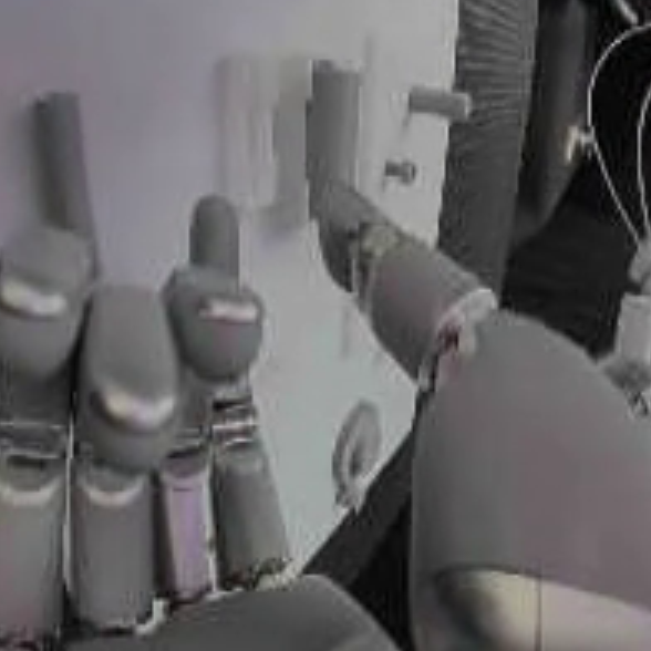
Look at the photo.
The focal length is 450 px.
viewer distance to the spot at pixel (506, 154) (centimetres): 59
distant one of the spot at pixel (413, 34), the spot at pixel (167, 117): spot at pixel (413, 34)
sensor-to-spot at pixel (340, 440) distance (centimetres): 35
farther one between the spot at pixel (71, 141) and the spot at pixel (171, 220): spot at pixel (171, 220)
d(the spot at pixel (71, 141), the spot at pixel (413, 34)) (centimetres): 26
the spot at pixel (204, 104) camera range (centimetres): 17
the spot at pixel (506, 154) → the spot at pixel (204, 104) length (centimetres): 54
